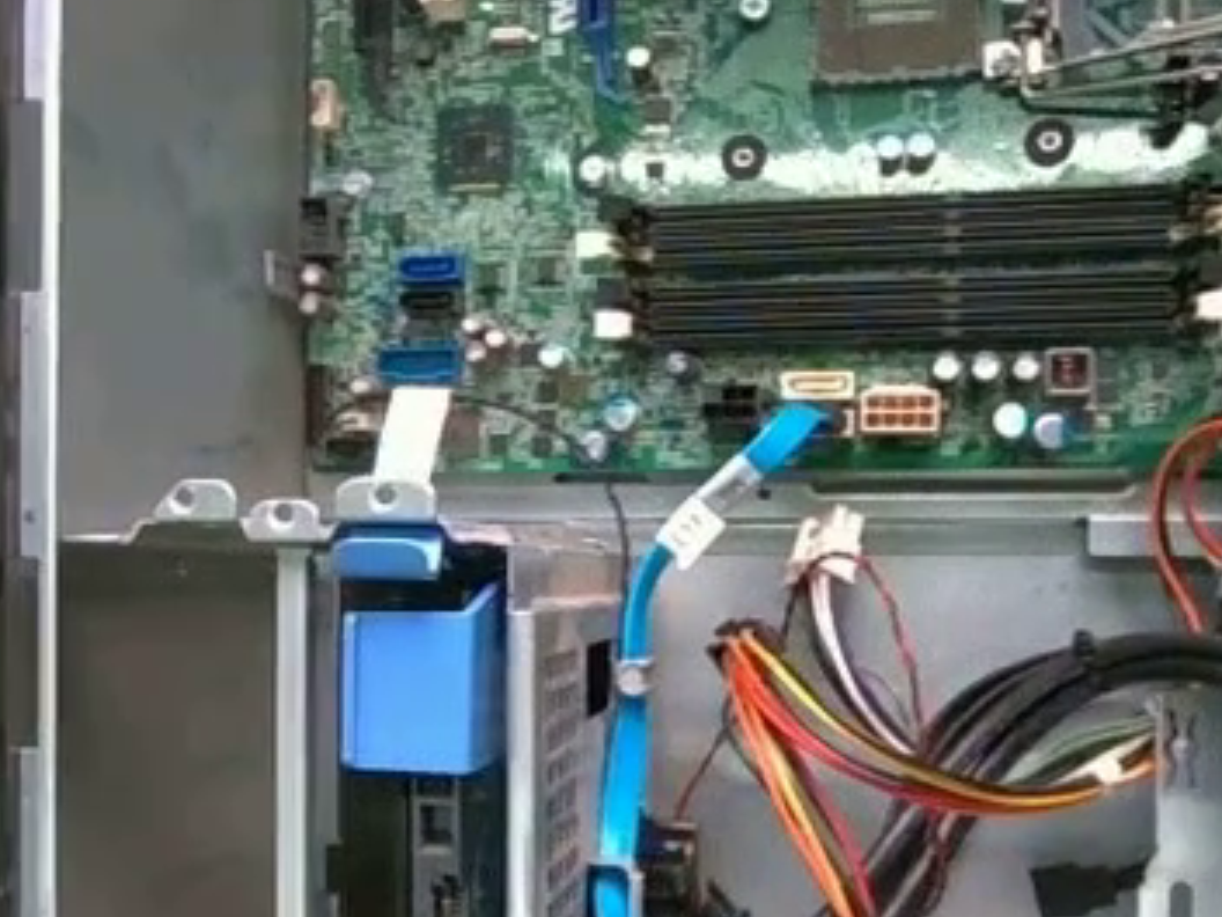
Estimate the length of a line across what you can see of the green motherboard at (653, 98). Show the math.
True size ≈ 22.6 cm
Opposite edges: (314, 98), (1213, 98)
Size in the image = 1213 - 314 = 899 px
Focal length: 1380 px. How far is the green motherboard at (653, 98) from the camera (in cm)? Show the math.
Depth = focal length × true size / size in the image = 1380 × 22.6 / 899 = 34.7 cm
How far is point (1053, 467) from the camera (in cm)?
33.4
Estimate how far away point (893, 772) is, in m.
0.28
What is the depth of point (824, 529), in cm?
34.4
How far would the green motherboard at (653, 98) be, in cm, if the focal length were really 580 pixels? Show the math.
Depth = focal length × true size / size in the image = 580 × 22.6 / 899 = 14.6 cm
